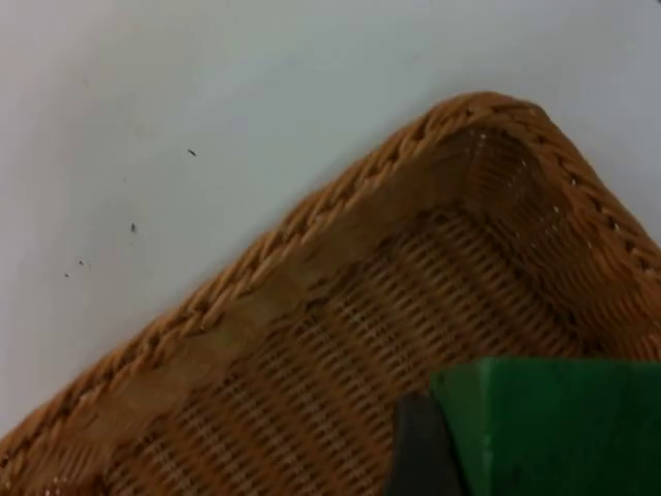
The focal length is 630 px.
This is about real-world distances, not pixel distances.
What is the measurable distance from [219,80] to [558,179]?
0.181 m

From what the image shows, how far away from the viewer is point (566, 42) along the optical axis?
33.5cm

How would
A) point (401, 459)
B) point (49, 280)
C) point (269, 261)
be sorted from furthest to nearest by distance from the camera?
point (49, 280), point (269, 261), point (401, 459)

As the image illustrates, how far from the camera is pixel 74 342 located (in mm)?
324

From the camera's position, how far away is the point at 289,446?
30.7cm

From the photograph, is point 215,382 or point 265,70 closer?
point 215,382

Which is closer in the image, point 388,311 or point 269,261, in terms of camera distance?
point 269,261

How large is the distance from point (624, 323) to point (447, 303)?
0.259 ft

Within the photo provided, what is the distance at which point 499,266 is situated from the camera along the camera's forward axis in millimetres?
312

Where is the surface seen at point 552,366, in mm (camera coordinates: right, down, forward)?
(29, 13, 81)

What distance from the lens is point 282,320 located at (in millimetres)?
307

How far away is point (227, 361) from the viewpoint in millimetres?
305

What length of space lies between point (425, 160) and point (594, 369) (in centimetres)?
20.1

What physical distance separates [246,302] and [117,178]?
11.4cm

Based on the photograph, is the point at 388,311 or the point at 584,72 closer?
the point at 388,311

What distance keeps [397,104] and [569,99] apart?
90 mm

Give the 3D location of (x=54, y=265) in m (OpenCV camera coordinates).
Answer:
(-0.142, 0.000, 0.328)

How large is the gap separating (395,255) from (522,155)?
78 mm

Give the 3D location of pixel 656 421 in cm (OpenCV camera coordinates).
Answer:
(4.1, 2.0, 8.0)

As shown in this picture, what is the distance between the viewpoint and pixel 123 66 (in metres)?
0.337

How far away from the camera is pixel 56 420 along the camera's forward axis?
0.849 feet

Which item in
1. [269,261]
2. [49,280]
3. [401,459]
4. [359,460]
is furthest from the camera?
[49,280]

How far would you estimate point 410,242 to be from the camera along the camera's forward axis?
31.4 centimetres
